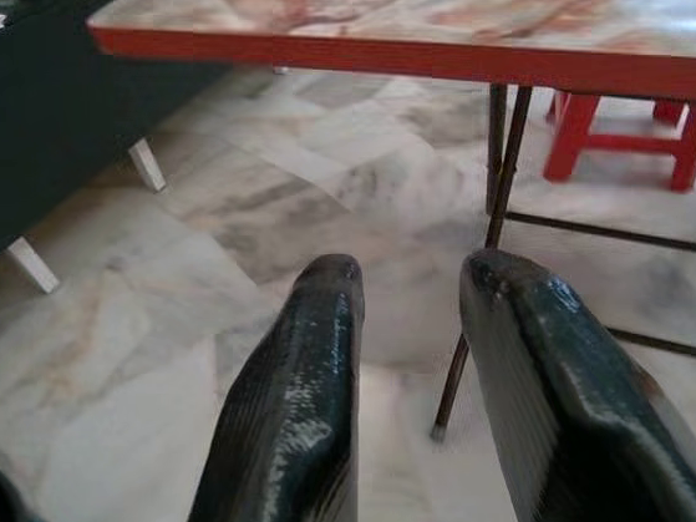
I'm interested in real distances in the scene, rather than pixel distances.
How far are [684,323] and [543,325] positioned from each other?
1.056 meters

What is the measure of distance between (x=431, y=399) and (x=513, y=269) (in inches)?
34.18

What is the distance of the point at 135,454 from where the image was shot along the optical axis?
35.21 inches

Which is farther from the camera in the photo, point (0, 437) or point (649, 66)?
point (0, 437)

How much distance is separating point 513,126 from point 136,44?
61.5 centimetres

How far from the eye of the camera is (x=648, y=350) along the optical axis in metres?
0.903

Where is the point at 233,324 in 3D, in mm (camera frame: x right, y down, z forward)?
(-242, 133, 1063)

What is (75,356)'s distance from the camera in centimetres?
106.3

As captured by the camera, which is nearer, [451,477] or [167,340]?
[451,477]

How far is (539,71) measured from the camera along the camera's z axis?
248 millimetres

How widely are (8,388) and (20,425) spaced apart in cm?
10.8

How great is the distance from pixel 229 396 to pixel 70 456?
1030mm

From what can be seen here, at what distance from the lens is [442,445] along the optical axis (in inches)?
33.42

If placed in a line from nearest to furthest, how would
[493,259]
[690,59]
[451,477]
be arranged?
[493,259], [690,59], [451,477]

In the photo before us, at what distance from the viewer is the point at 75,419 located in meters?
0.961

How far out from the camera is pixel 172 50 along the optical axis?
31.8 centimetres

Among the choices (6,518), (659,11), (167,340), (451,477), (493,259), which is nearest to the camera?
(493,259)

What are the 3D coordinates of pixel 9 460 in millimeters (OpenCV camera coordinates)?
(-618, 363, 921)

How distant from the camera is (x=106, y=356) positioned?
1051 mm

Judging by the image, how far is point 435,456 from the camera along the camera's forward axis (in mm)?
839

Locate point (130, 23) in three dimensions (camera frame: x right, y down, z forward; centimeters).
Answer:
(-14.1, -15.4, 33.0)

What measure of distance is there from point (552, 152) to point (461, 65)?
42.26 inches

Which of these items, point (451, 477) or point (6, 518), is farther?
point (451, 477)
